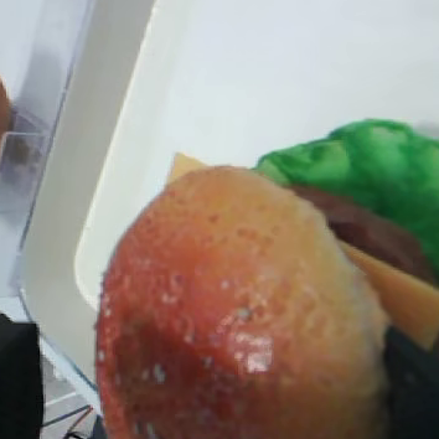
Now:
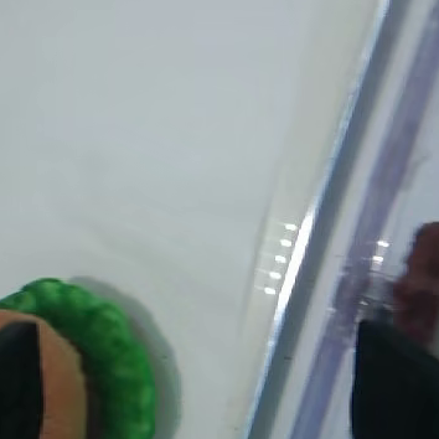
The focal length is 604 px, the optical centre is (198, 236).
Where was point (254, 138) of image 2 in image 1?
out of view
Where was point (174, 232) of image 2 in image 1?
out of view
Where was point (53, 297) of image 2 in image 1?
[392, 156]
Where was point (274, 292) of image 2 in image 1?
out of view
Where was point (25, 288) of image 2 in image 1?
[334, 134]
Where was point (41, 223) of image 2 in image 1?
[365, 19]
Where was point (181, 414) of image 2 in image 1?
out of view
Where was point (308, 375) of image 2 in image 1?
out of view
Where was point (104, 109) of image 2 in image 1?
out of view
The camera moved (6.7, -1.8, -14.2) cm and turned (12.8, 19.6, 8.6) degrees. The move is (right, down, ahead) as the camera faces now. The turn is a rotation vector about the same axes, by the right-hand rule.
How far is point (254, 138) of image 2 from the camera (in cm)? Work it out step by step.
Match in image 1: out of view, so can't triangulate
Depth by eye ~ 30.9 cm
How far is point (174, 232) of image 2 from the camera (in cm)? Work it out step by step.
Match in image 1: out of view, so can't triangulate
Depth by eye ~ 32.3 cm
